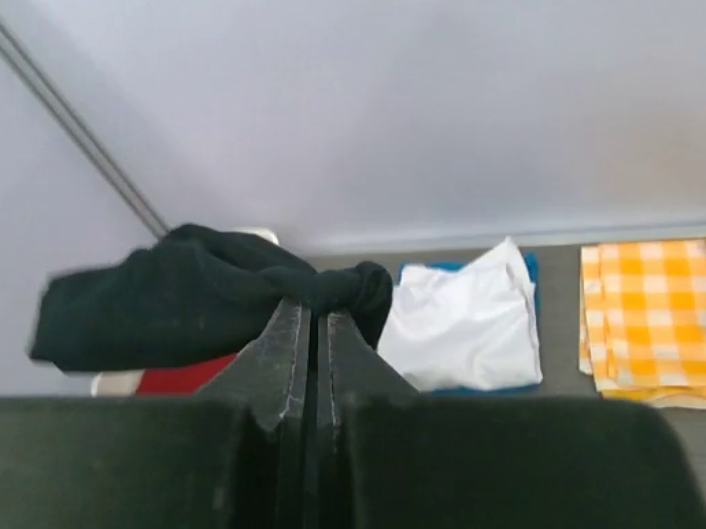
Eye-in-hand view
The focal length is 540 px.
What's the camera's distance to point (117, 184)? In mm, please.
968 millimeters

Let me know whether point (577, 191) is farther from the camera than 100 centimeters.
No

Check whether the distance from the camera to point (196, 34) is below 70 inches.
Yes

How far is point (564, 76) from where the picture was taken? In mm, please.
640 millimeters

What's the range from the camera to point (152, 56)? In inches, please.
29.5 inches

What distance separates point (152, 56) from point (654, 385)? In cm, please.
77.2 centimeters

